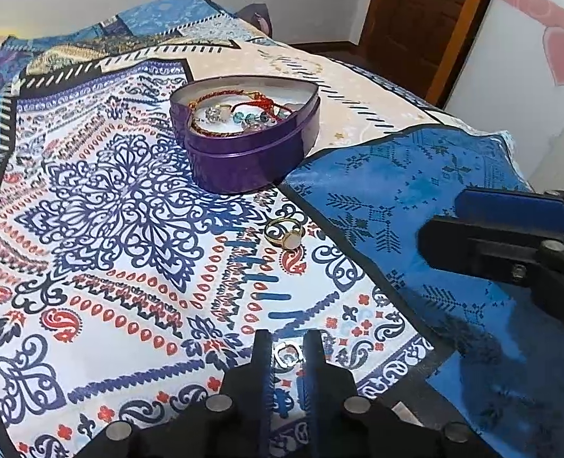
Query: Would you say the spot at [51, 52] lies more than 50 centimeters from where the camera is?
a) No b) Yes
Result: a
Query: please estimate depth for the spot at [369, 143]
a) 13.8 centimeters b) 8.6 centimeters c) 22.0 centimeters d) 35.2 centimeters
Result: c
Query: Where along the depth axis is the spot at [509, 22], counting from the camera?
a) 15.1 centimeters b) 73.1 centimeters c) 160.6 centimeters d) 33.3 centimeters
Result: b
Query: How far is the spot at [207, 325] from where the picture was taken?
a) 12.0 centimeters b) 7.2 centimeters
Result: a
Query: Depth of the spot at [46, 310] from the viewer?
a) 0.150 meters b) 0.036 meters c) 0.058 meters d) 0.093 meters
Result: d
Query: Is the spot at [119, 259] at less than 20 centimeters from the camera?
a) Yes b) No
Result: a
